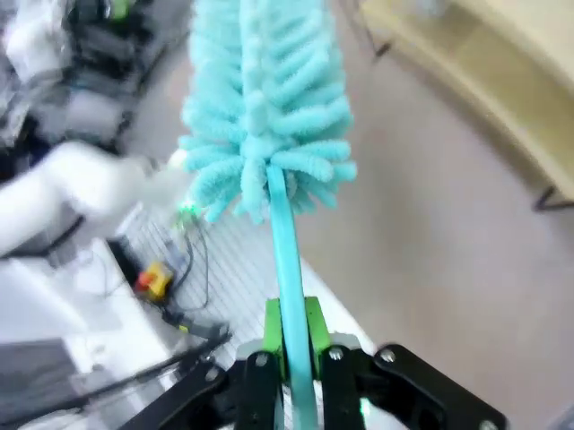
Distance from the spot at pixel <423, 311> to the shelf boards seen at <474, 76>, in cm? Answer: About 38.4 centimeters
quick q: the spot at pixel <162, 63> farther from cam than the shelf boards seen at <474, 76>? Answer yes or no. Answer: Yes
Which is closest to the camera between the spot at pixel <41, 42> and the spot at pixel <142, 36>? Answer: The spot at pixel <41, 42>
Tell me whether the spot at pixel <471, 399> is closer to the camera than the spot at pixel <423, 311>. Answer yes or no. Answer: Yes
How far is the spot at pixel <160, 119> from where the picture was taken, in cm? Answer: About 207.5 centimeters
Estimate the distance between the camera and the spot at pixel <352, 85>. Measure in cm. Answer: About 56.7 centimeters
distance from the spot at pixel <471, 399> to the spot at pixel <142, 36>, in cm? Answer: About 266.7 centimeters
